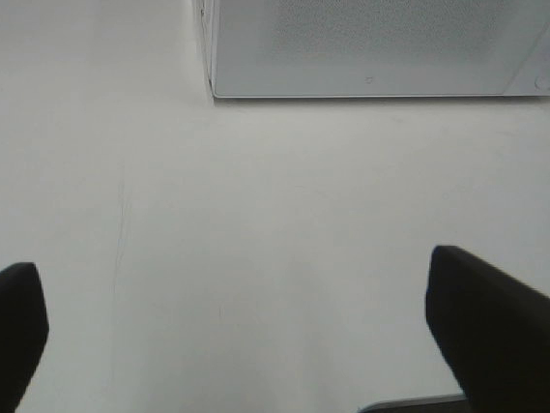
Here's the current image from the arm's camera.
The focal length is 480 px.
What's the distance from the claw tips to the microwave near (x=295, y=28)?
A: 4.3 inches
B: 15.6 inches
C: 8.2 inches
D: 29.6 inches
-> B
